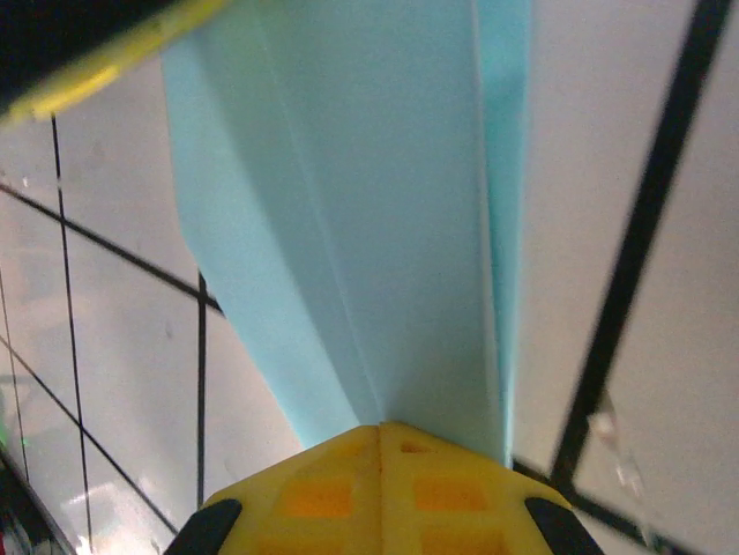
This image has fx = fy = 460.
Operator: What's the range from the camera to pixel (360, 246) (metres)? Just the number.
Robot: 0.090
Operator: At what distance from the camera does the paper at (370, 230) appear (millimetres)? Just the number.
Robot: 88
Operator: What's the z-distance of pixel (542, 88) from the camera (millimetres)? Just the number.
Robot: 65
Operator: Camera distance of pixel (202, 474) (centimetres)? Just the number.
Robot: 14.8
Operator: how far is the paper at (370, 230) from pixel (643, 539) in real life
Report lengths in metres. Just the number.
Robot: 0.066
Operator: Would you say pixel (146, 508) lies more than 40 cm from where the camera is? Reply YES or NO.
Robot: NO
